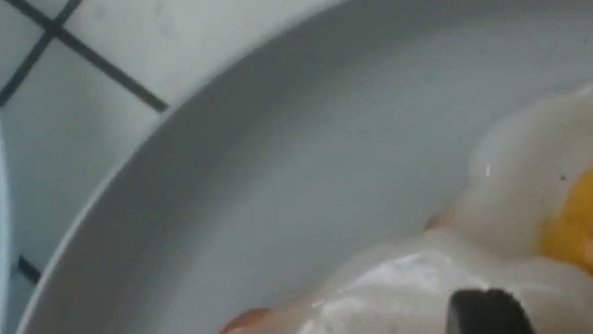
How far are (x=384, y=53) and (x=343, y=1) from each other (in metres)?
0.014

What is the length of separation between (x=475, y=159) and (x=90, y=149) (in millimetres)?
75

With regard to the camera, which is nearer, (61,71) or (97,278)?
(97,278)

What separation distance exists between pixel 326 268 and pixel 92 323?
4.3cm

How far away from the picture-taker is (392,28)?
16.6 centimetres

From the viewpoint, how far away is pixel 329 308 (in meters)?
0.150

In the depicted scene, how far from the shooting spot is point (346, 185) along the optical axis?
16.9 cm

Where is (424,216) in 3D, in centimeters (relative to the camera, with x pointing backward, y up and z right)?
(-16.5, -0.9, 2.3)

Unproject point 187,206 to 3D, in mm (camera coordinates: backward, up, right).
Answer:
(-169, -7, -20)

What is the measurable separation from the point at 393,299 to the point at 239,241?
0.120ft

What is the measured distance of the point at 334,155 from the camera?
0.558 ft

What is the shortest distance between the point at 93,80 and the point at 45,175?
0.85 inches

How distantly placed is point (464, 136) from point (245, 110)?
0.130 feet

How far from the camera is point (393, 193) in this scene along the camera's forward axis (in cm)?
16.8

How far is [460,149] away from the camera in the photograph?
16.5 cm

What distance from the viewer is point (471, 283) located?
140 mm

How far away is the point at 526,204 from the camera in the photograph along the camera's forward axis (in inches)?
6.10

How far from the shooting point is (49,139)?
0.604 ft

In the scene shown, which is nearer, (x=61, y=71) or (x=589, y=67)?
(x=589, y=67)

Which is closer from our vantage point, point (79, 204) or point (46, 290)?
point (46, 290)

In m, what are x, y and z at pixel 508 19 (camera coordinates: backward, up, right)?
(-0.165, 0.026, 0.038)
